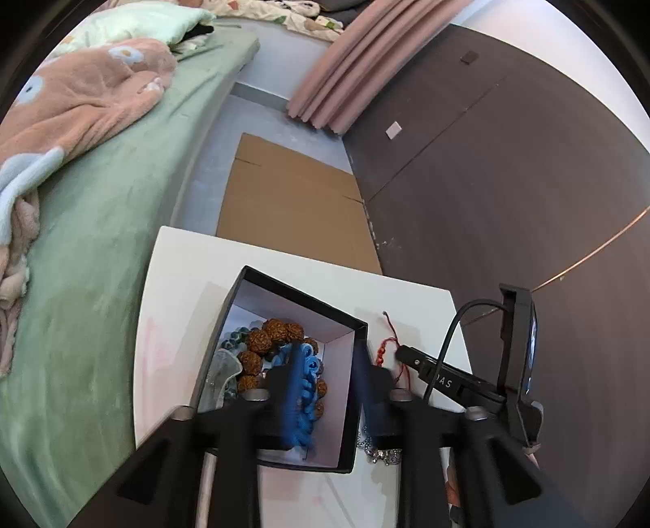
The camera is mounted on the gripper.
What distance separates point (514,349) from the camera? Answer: ~14.8 centimetres
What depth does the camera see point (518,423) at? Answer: ~11.7 centimetres
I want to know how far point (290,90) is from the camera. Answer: ~117.8 centimetres
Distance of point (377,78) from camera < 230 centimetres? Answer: Yes
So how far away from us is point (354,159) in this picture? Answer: ~135.1 centimetres
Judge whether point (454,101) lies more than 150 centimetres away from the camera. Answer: No
